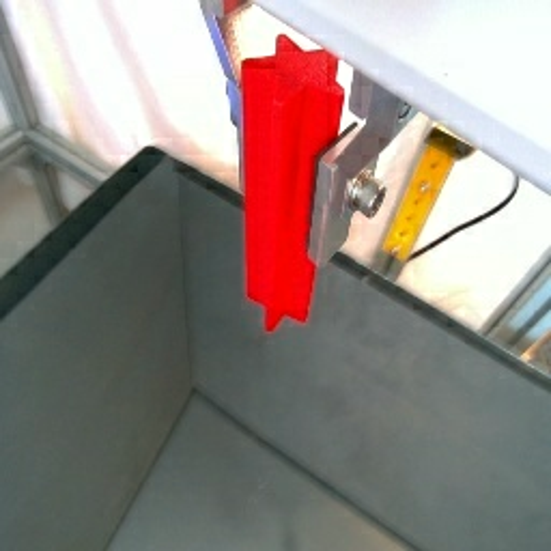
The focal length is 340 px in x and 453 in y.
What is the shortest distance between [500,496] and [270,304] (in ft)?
1.27

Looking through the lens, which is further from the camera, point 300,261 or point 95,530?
point 95,530

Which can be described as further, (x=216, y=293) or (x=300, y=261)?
(x=216, y=293)

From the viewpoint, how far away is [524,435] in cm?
37.7

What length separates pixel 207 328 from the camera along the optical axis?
0.47 m

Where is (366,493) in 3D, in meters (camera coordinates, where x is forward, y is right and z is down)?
(0.421, 0.123, 0.204)

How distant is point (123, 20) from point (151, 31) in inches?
2.04

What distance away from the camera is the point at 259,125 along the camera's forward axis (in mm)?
124

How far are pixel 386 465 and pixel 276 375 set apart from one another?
15.9cm

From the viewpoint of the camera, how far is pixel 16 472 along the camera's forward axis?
1.037 ft

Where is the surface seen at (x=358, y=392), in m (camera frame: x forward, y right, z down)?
(0.422, 0.112, 0.108)

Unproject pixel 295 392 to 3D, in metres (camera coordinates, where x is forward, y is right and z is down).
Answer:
(0.439, 0.035, 0.112)

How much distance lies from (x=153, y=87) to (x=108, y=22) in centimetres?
9.4

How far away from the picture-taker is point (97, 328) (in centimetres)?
37.9

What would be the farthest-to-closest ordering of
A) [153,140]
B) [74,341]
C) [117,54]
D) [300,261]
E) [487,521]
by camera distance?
[153,140] > [117,54] > [487,521] > [74,341] > [300,261]

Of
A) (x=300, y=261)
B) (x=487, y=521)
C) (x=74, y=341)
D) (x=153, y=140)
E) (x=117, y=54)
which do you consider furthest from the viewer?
(x=153, y=140)

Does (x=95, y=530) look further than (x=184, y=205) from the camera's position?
No

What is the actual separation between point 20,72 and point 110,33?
11.04 inches

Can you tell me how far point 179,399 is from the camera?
45.6 centimetres

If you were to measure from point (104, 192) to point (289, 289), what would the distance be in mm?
346

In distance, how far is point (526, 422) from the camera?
37.6 cm

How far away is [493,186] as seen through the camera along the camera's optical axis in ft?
1.29

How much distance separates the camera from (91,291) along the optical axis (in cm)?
37.6
